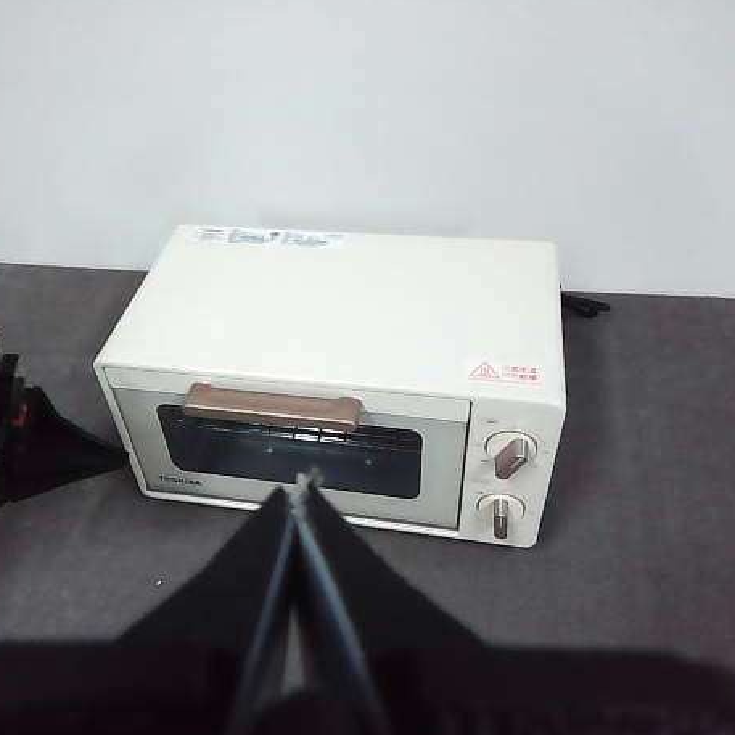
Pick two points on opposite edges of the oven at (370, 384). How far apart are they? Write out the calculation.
True span ≈ 35.3 cm
Endpoints: (95, 366), (565, 397)
Span in the image = √((565 - 95)² + (397 - 366)²) = 471 px
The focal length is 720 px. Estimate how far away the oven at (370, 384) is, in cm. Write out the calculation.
Distance = focal length · true span / span in the image = 720 · 35.3 / 471 = 54.0 cm
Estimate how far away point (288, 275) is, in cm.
63.4
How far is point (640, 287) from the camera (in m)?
0.898
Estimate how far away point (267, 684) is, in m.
0.096
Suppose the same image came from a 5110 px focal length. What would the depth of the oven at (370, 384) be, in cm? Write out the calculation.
Distance = focal length · true span / span in the image = 5110 · 35.3 / 471 = 383.0 cm
